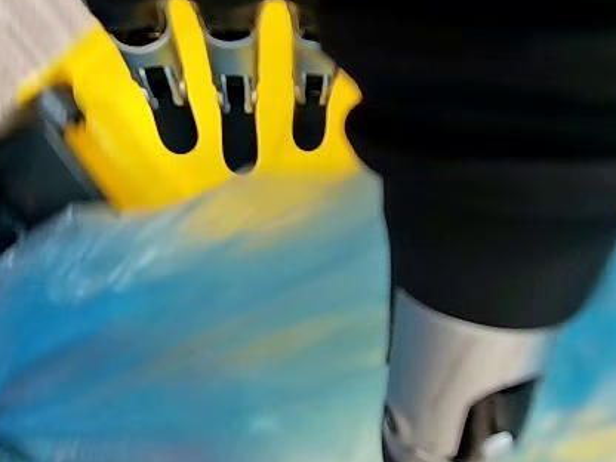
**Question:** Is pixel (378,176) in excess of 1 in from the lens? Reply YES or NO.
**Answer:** YES.

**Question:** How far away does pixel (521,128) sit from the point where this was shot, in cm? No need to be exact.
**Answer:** Pixel (521,128) has a depth from the camera of 6 cm.

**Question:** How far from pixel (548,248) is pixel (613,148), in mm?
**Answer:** distance from pixel (613,148) to pixel (548,248) is roughly 14 mm

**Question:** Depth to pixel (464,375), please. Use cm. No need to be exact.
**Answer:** Along the camera's viewing axis, pixel (464,375) is 7 cm out.

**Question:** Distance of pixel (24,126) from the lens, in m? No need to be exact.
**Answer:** The range from the camera to pixel (24,126) is 0.25 m.

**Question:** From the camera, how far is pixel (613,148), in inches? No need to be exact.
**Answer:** Pixel (613,148) sits 2 in from the camera.

